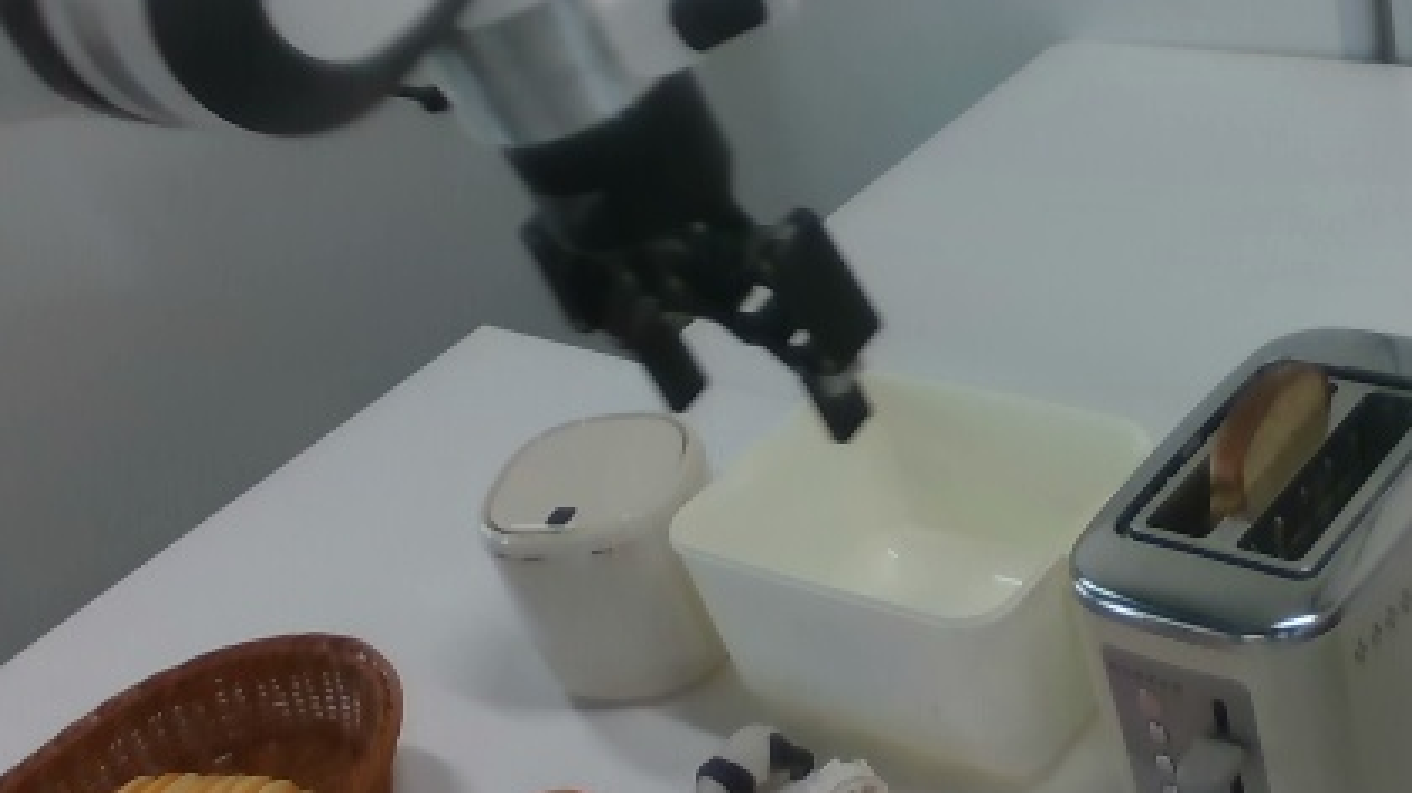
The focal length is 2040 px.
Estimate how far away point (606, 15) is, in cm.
68.5
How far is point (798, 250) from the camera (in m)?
0.743
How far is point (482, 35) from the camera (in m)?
0.677
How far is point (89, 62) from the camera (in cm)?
62.2
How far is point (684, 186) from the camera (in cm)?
73.7
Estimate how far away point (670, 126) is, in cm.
72.6
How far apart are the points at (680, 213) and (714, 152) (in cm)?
2.6
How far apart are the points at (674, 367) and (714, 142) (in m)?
0.137
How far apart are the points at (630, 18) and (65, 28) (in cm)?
17.4
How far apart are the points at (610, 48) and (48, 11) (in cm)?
17.3
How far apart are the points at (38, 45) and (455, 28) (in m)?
0.127
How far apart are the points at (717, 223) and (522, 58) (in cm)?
10.0
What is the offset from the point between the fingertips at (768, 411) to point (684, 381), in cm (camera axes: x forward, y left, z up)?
2.0, 3.8, 1.3
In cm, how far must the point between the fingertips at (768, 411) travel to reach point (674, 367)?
4.7
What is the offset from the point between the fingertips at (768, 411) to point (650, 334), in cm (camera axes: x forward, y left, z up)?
0.2, 4.9, 3.2
